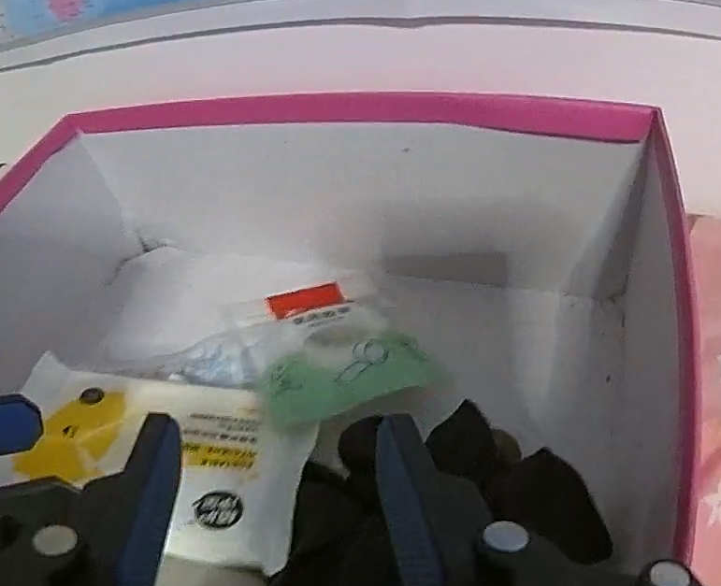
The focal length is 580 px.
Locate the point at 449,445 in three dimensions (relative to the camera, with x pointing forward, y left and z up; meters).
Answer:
(0.183, -0.030, -0.049)

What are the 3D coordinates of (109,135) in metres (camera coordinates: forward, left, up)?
(0.278, 0.132, 0.085)

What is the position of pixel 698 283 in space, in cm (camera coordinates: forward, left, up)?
(22.9, -15.4, 0.4)

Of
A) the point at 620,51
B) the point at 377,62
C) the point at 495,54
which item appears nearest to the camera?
the point at 620,51

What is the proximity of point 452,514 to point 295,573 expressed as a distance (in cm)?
7.9

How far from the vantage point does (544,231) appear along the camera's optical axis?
23.8cm

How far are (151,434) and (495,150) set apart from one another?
0.17 metres

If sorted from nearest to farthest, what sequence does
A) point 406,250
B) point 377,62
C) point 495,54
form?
point 495,54, point 377,62, point 406,250

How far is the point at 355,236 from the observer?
0.920 ft

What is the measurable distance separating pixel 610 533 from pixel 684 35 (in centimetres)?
18.5

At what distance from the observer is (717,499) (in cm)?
18.8

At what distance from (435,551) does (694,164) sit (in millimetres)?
219

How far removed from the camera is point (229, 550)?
16.4 cm

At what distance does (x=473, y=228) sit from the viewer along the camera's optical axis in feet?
0.83

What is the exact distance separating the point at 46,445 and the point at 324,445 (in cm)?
10.7

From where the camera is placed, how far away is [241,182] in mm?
277

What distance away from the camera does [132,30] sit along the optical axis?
27.4 cm

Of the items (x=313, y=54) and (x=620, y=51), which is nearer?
(x=620, y=51)

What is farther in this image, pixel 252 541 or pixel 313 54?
pixel 313 54

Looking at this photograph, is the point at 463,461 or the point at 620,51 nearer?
the point at 463,461

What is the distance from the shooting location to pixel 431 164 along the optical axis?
233 mm

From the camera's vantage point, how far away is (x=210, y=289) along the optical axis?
0.31m

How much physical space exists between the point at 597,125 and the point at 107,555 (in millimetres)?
197
